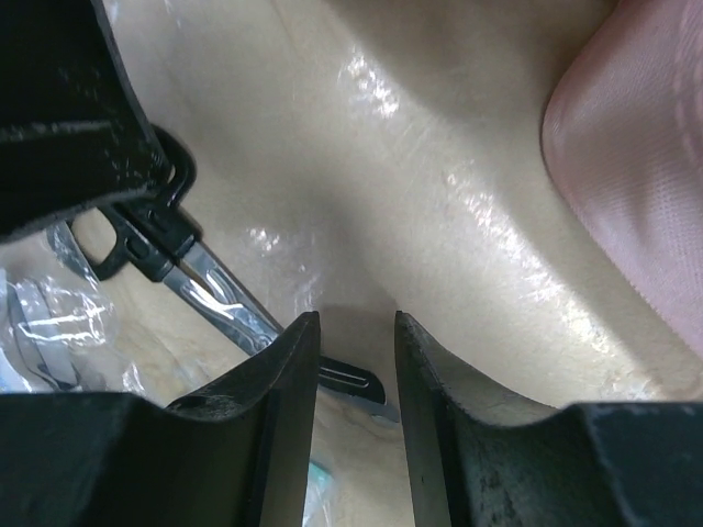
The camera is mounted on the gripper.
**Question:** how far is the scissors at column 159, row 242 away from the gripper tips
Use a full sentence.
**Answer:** The straight-line distance between the gripper tips and the scissors at column 159, row 242 is 77 millimeters.

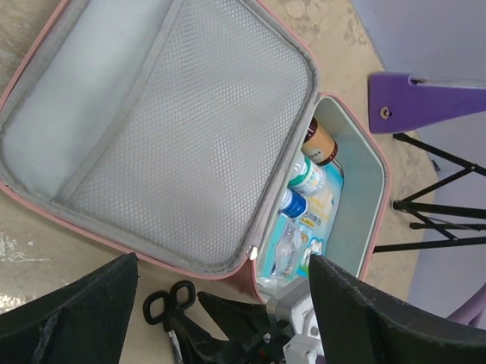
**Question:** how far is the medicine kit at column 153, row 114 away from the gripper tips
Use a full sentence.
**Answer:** The straight-line distance between the gripper tips and the medicine kit at column 153, row 114 is 168 millimeters.

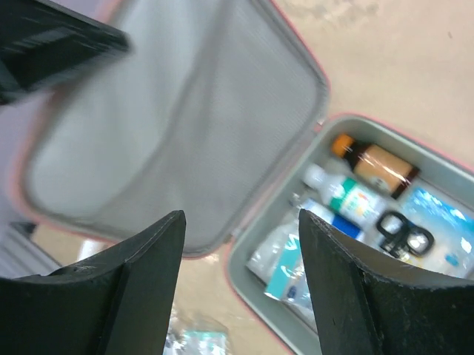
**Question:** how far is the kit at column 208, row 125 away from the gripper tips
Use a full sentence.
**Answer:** The straight-line distance between the gripper tips and the kit at column 208, row 125 is 141 millimeters.

